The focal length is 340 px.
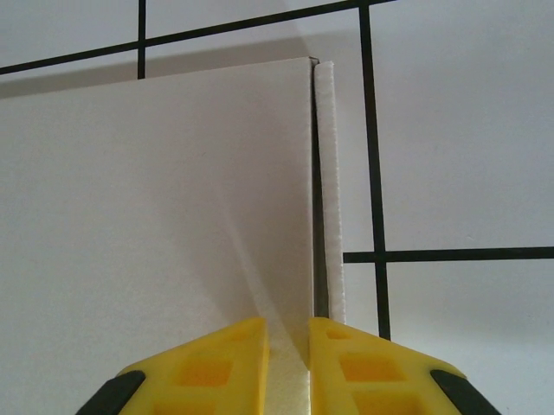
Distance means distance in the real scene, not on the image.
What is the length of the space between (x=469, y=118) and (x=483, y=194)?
2.8 centimetres

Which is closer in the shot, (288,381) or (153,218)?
(288,381)

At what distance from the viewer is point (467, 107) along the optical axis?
0.397ft

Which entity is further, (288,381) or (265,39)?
(265,39)

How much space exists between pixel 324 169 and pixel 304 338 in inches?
2.32

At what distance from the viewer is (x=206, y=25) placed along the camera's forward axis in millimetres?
150

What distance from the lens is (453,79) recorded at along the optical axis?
0.12 m

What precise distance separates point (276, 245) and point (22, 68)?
17.0 cm

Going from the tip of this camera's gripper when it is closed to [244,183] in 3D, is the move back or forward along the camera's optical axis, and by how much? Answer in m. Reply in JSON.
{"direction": "forward", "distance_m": 0.018}

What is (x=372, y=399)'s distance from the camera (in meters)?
0.06

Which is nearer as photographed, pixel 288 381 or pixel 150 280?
pixel 288 381

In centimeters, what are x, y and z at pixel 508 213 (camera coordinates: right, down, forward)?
(7.8, 0.1, 11.4)

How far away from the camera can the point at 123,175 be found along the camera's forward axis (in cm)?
12.6

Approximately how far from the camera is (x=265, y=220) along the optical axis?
0.11 meters

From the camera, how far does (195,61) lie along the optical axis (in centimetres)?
15.0

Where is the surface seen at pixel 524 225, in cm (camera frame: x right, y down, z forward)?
(8.3, 0.5, 11.3)

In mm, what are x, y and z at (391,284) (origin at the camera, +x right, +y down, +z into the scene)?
(41, 26, 121)

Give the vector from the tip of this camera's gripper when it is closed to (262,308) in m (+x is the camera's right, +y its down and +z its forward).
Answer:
(-0.006, -0.005, 0.010)

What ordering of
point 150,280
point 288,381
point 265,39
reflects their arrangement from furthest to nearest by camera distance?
point 265,39 > point 150,280 > point 288,381

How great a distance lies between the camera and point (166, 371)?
0.07 metres

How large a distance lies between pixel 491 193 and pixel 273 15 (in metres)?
0.11

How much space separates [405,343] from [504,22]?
119mm

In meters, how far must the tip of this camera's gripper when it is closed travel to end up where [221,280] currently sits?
0.03

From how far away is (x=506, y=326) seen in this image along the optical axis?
111mm

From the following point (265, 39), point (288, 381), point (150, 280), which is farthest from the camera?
point (265, 39)

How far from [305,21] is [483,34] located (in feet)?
0.22

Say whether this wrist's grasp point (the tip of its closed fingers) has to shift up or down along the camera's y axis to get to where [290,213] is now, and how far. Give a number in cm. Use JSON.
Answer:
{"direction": "up", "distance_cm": 3.4}
